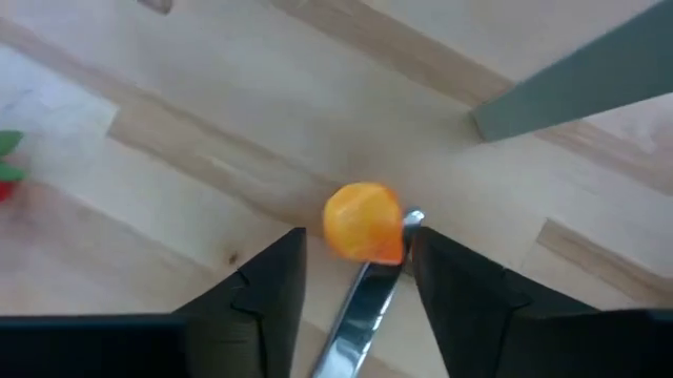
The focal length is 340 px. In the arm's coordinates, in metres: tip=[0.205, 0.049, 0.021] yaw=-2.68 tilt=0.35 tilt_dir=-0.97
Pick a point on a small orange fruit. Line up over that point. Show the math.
Small orange fruit: pixel (361, 218)
Going straight down, the gripper lands at: (366, 240)
Offset right in the picture ~ -0.002 m
Offset up in the picture ~ 0.008 m
Picture right, in the arm's axes = (cos(yaw), sin(yaw)) = (cos(-2.68), sin(-2.68)) = (-0.895, -0.445)
Picture up, in the arm's axes = (-sin(yaw), cos(yaw)) = (0.445, -0.895)
Move = offset right * picture right + offset up * picture up = -0.002 * (-0.895, -0.445) + 0.008 * (0.445, -0.895) = (0.005, -0.006) m
Goal = tip + move = (0.205, 0.049) + (0.005, -0.006) = (0.210, 0.043) m
Distance to move = sqrt(0.005**2 + (-0.006)**2) = 0.008 m
Lined up to begin with (within 0.02 m)? 0.008 < 0.02, so yes
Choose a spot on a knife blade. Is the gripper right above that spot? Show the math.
Knife blade: pixel (366, 299)
Going straight down, the gripper lands at: (366, 240)
Offset right in the picture ~ 0.001 m
Offset up in the picture ~ -0.029 m
Picture right, in the arm's axes = (cos(yaw), sin(yaw)) = (cos(-2.68), sin(-2.68)) = (-0.895, -0.445)
Picture up, in the arm's axes = (-sin(yaw), cos(yaw)) = (0.445, -0.895)
Move = offset right * picture right + offset up * picture up = 0.001 * (-0.895, -0.445) + (-0.029) * (0.445, -0.895) = (-0.014, 0.026) m
Goal = tip + move = (0.205, 0.049) + (-0.014, 0.026) = (0.191, 0.075) m
Distance to move = sqrt((-0.014)**2 + 0.026**2) = 0.030 m
Lined up (within 0.02 m)? 0.030 >= 0.02, so no
